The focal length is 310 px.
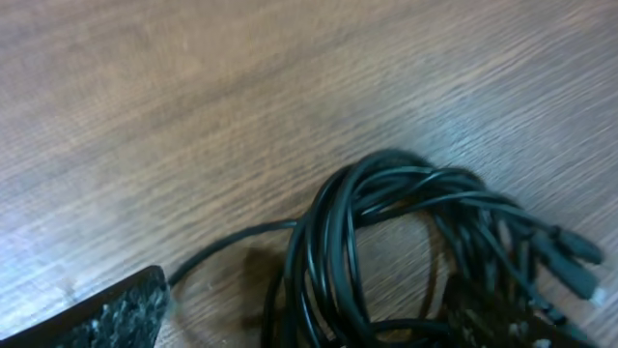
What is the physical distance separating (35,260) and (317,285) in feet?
0.341

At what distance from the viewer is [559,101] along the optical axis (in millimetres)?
169

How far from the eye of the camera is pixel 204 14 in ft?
0.479

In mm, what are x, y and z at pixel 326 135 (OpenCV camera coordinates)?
(8, -18, 143)

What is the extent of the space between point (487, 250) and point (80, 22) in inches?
7.94

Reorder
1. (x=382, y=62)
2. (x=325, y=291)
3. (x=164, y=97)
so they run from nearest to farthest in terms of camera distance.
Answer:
(x=325, y=291), (x=164, y=97), (x=382, y=62)

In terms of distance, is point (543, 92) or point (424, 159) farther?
point (543, 92)

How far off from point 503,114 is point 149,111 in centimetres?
17.1

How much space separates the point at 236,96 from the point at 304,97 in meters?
0.031

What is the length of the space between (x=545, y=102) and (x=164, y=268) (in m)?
0.204

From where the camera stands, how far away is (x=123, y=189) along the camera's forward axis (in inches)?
4.88

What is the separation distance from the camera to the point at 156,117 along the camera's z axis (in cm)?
13.2

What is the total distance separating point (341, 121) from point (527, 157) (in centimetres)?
9.9

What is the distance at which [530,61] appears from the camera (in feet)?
0.564

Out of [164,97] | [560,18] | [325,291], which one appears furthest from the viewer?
[560,18]

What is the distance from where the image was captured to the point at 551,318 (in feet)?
0.449

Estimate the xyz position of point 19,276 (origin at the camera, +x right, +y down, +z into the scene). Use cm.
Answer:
(-10.5, 3.7, 11.2)

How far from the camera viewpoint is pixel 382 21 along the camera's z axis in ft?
0.530

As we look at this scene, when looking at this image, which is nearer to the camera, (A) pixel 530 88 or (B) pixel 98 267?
(B) pixel 98 267

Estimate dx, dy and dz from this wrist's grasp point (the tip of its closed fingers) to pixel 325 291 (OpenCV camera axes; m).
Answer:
(0.007, 0.006, 0.011)

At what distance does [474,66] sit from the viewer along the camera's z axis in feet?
0.541

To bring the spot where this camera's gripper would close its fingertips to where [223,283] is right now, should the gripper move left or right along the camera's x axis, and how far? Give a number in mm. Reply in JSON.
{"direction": "left", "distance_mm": 33}

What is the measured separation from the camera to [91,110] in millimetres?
128

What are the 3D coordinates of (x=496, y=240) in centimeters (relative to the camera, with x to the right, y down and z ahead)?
(8.1, 2.8, 13.4)

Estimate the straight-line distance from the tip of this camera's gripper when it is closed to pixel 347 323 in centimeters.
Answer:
2.4

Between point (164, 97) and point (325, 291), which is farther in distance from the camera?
point (164, 97)

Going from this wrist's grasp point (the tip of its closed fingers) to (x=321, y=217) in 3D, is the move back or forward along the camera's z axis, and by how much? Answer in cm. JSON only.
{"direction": "forward", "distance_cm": 2.3}
